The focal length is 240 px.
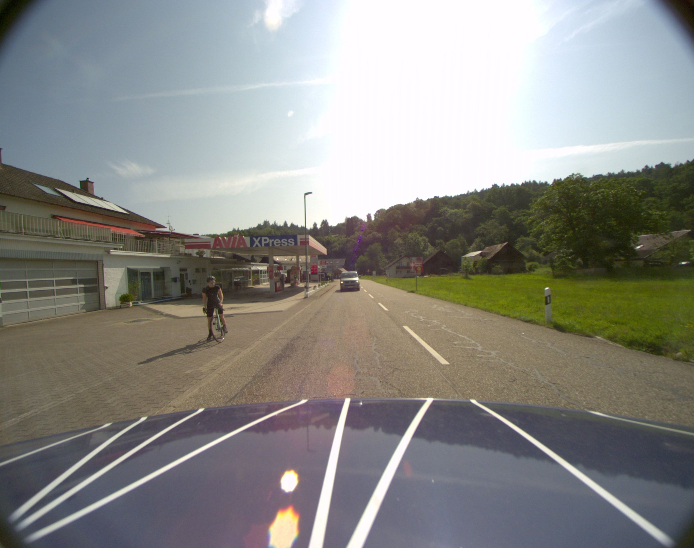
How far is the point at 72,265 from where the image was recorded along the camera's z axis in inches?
533

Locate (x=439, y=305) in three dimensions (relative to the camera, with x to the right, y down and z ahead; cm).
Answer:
(444, 142, 1188)

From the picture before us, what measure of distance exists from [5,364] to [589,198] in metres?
52.4

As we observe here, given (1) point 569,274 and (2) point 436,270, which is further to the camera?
(2) point 436,270

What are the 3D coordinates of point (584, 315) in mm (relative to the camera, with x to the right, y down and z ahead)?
(8421, 1365, 8698)

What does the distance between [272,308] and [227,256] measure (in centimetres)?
2039

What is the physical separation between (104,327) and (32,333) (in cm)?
226

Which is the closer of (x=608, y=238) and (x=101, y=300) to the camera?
(x=101, y=300)

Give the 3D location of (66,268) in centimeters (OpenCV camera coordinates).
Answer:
(-1530, -45, 1322)

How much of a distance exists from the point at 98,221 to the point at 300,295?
1830cm

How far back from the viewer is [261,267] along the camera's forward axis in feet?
129

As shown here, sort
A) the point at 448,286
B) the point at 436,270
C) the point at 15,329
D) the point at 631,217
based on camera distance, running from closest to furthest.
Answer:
the point at 15,329 < the point at 448,286 < the point at 631,217 < the point at 436,270

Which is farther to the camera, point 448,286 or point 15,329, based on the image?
point 448,286

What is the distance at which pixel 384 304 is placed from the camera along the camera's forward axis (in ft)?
41.1

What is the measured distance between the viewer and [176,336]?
26.9ft

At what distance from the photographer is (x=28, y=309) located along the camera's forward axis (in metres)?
11.6

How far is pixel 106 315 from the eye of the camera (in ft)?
45.0

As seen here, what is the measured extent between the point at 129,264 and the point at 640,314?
26.3m

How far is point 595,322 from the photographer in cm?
792

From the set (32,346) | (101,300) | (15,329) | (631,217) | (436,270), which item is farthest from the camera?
(436,270)

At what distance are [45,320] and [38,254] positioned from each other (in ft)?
11.0

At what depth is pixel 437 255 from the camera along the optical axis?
66.7 m

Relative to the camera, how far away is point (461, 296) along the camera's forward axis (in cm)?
1756
